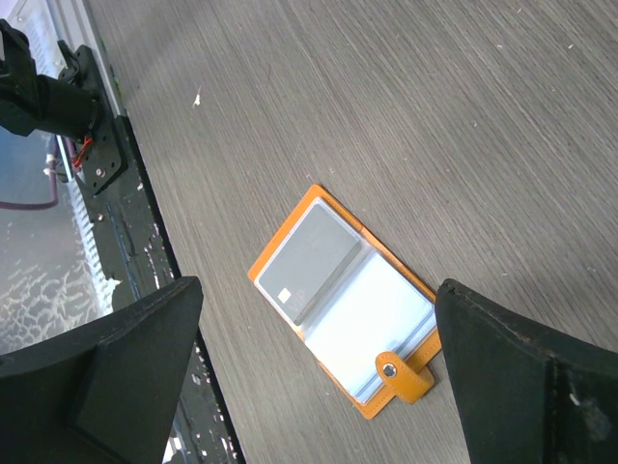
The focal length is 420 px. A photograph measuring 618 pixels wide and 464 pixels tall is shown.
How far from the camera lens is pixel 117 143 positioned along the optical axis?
493 millimetres

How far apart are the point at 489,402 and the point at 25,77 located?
0.507 m

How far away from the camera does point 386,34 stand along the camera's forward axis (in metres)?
0.324

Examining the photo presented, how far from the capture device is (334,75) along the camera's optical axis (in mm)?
347

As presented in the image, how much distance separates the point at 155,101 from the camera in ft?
1.556

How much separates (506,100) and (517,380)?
0.776 ft

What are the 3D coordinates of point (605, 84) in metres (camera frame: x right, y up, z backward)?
(0.177, 0.088, -0.241)

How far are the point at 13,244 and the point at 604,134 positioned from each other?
727 millimetres

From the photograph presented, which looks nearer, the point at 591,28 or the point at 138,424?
the point at 138,424

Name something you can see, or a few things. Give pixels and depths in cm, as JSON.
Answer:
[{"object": "dark card", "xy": [310, 263], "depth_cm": 33.2}, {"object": "card holder", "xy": [344, 300], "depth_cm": 31.4}]

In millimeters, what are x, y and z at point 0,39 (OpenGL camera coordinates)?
(-289, 181, -400)

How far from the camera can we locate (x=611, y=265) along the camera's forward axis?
0.763 feet

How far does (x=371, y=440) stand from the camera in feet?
0.993

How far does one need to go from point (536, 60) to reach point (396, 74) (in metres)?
0.096

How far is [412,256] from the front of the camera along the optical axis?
0.978 feet

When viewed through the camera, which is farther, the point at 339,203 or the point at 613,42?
the point at 339,203

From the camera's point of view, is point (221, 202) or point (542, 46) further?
point (221, 202)

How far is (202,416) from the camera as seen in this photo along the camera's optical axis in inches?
15.60
